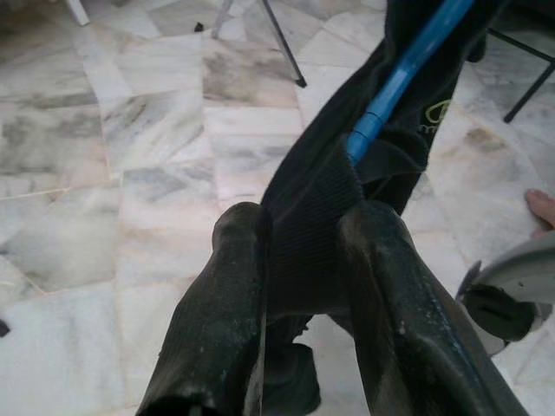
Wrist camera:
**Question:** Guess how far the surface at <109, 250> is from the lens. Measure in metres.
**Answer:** Estimated at 0.788 m.

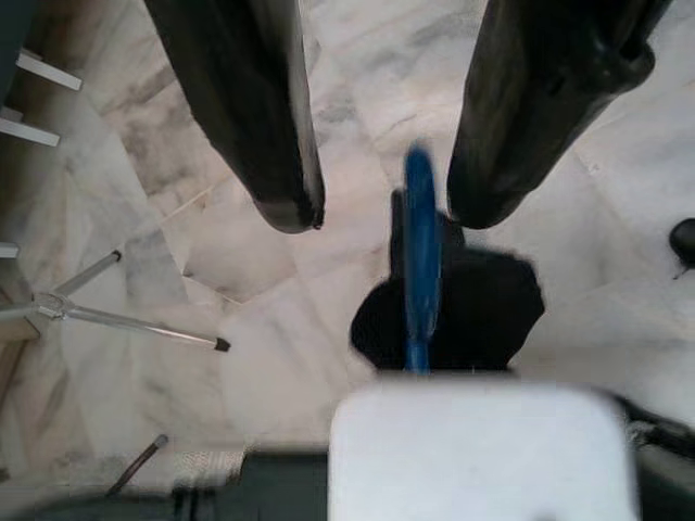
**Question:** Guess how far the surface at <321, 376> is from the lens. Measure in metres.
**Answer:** Estimated at 0.827 m.

